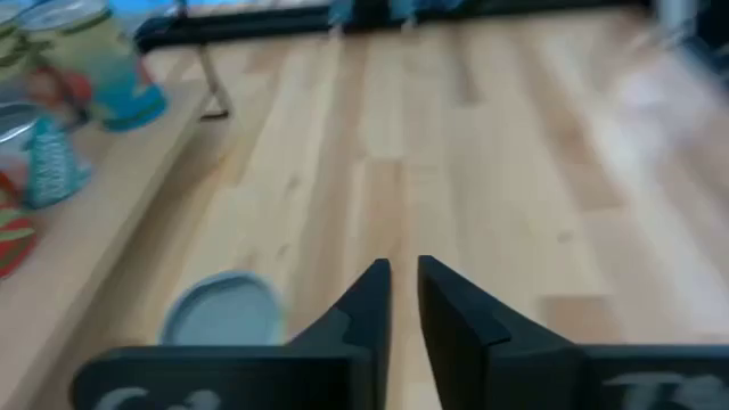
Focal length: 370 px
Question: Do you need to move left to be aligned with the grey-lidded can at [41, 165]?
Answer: yes

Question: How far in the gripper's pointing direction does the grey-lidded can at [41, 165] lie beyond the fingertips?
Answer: Approximately 169 millimeters.

